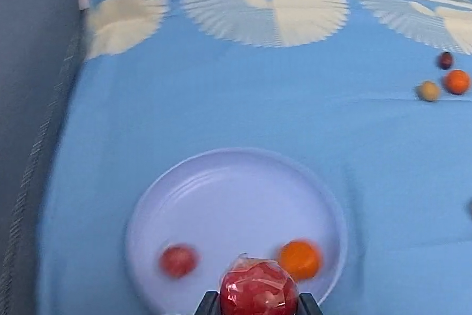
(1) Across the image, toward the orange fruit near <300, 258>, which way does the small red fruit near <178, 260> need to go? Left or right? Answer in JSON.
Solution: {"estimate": "right"}
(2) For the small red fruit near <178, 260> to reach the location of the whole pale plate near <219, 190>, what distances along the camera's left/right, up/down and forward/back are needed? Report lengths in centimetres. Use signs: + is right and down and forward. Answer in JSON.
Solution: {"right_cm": 3.1, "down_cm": -6.3, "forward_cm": 6.1}
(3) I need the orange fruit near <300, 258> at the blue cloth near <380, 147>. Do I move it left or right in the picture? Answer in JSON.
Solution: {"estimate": "right"}
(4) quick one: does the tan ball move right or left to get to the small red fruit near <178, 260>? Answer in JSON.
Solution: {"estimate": "left"}
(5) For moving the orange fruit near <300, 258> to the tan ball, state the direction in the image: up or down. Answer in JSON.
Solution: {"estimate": "up"}
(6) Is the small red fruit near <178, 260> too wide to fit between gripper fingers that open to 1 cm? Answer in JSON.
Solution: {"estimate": true}
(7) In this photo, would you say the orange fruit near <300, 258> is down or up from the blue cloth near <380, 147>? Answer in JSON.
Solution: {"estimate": "down"}
